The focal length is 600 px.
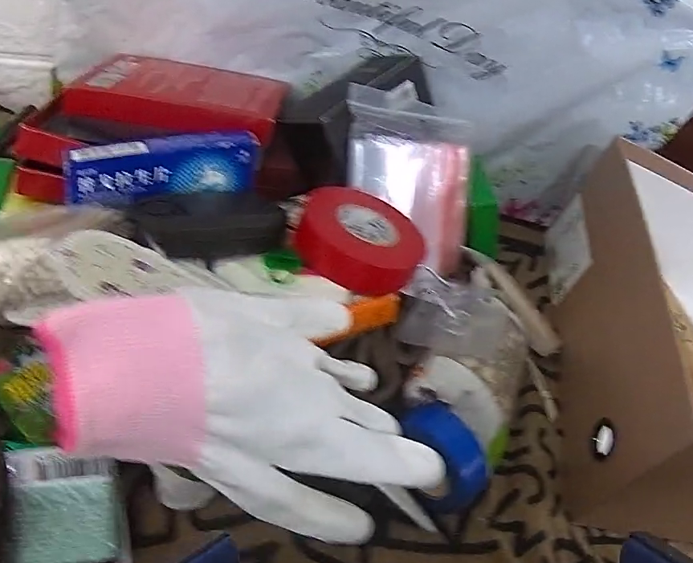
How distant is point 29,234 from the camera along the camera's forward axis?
24.8cm

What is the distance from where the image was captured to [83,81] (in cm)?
34.4

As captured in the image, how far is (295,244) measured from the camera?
1.057 ft

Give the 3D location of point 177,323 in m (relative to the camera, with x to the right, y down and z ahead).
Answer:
(-0.060, 0.013, 0.206)

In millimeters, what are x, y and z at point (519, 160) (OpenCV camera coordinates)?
(138, -103, 470)

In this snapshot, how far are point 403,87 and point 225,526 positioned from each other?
0.949 ft

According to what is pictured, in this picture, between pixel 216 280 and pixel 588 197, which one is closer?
pixel 216 280

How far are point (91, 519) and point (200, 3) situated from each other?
334 mm

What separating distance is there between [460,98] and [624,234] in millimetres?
160

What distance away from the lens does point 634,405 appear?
11.55 inches

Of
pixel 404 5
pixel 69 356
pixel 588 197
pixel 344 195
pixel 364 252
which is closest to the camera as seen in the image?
pixel 69 356

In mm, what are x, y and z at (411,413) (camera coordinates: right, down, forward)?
(32, 66, 292)

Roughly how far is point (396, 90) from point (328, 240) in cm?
13.8

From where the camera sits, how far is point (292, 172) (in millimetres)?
395

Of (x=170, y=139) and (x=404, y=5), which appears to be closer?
(x=170, y=139)

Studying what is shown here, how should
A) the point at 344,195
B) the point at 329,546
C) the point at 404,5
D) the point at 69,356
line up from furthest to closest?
the point at 404,5 → the point at 344,195 → the point at 329,546 → the point at 69,356

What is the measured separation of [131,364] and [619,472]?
252mm

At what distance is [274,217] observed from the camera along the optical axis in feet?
1.051

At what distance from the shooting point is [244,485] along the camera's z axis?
0.218 meters

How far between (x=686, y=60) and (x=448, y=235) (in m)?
0.233

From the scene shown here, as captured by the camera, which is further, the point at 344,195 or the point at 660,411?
the point at 344,195

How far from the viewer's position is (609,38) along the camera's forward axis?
381mm

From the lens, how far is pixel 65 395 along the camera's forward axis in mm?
187
